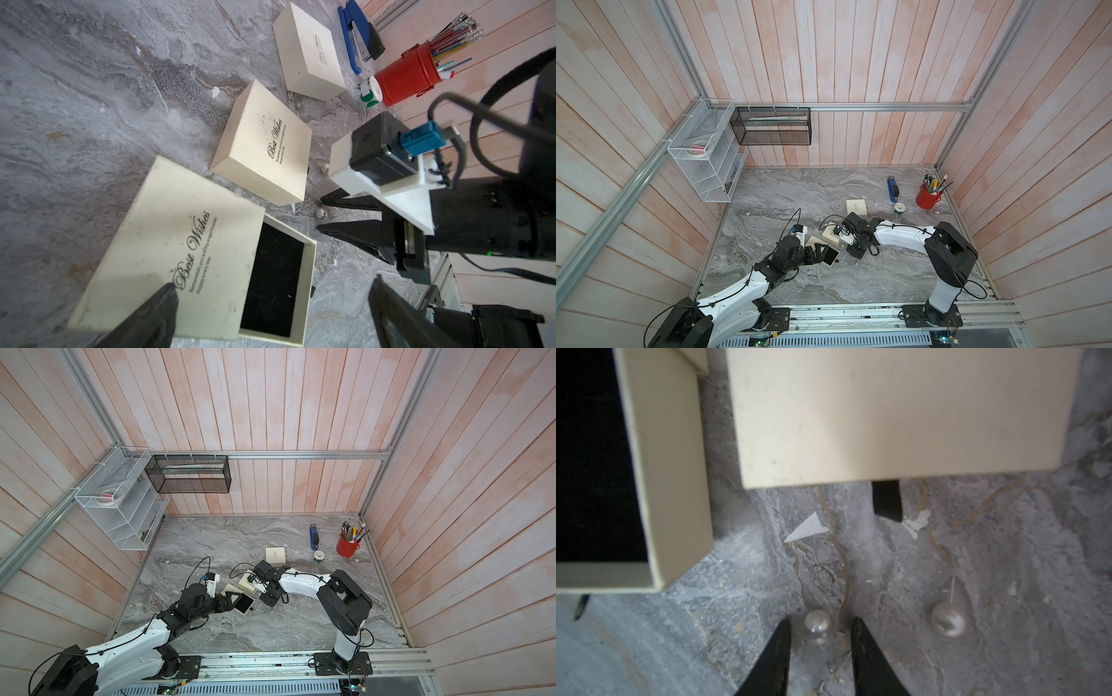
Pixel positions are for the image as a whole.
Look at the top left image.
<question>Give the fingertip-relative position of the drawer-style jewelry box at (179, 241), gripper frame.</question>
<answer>5.0 cm left; 1.2 cm up; 1.7 cm forward.</answer>
